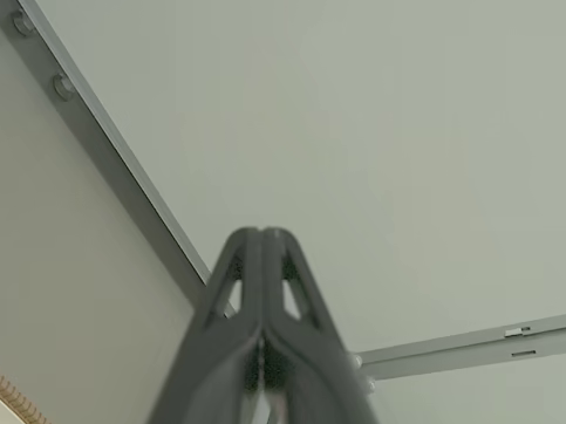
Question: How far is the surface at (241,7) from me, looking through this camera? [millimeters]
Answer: Somewhere near 641 mm.

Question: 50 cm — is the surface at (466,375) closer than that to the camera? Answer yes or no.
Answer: no

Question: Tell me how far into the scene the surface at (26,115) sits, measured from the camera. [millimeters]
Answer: I'd estimate 715 mm.

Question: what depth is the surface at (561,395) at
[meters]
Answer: Maybe 0.949 m.

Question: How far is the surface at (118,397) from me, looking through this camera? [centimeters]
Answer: That's 73.3 cm.

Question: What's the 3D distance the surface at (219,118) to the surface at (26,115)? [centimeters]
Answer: The distance is about 25.1 cm.

